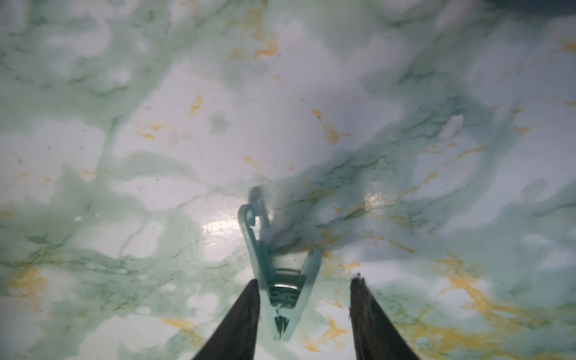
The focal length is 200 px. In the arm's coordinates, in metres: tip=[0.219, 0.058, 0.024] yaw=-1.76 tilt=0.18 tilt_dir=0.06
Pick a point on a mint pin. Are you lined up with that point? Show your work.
Mint pin: at (280, 299)
Spot straight below the gripper: (301, 266)
Offset right in the image ≈ -0.011 m
Offset up in the image ≈ -0.017 m
Image right, in the arm's axes = (cos(yaw), sin(yaw)) = (cos(-1.76), sin(-1.76)) = (-0.188, -0.982)
Image up, in the arm's axes = (-sin(yaw), cos(yaw)) = (0.982, -0.188)
Move = offset right · image right + offset up · image up = -0.011 · (-0.188, -0.982) + (-0.017) · (0.982, -0.188) = (-0.015, 0.014) m
Target = tip + move = (0.219, 0.058) + (-0.015, 0.014) = (0.204, 0.072) m
Distance to move = √((-0.015)² + 0.014²) = 0.021 m
Lined up (within 0.02 m)? 0.021 ≥ 0.02, so no
